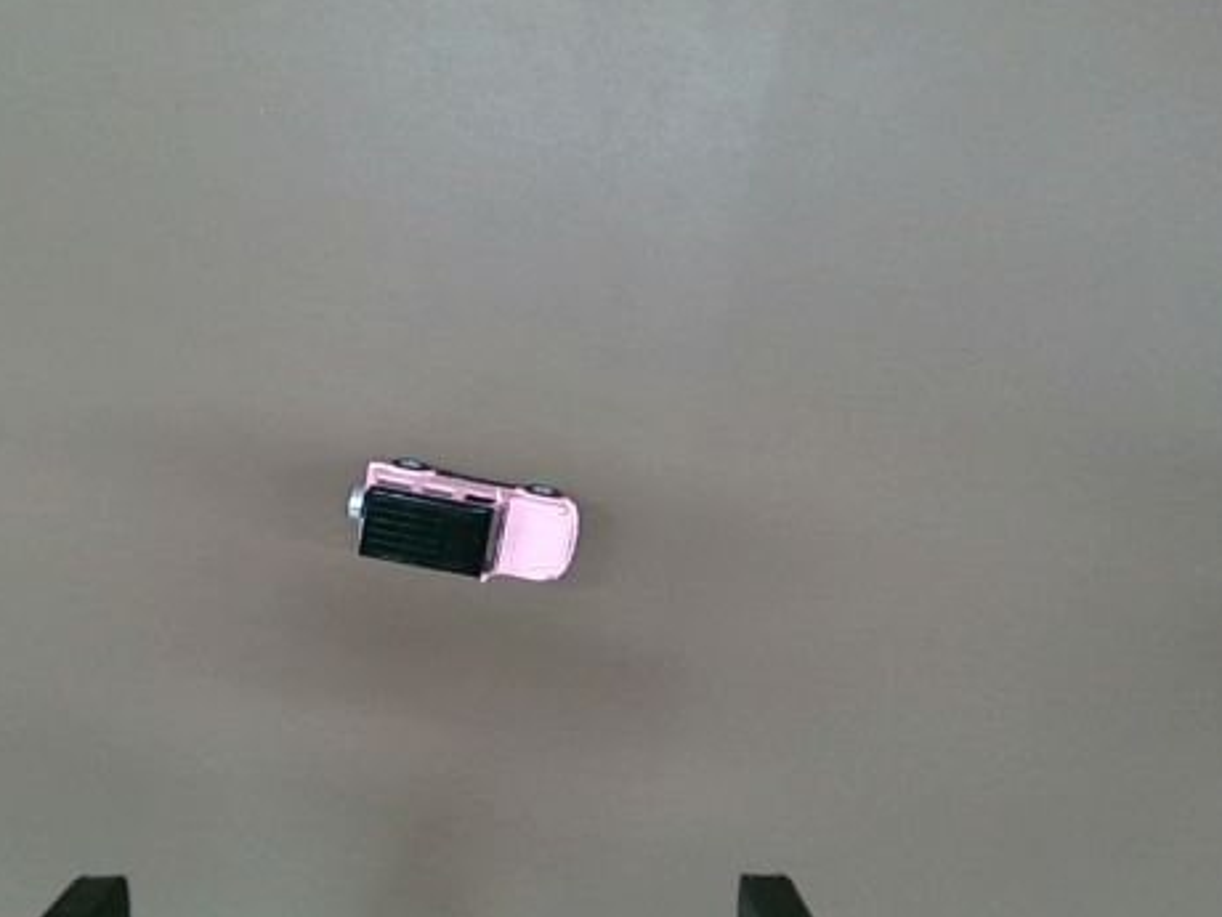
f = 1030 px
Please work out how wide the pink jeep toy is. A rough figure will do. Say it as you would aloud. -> Six centimetres.
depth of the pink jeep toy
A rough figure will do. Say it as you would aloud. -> Fifty-seven centimetres.
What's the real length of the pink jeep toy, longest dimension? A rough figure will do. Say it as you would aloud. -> Thirteen centimetres.
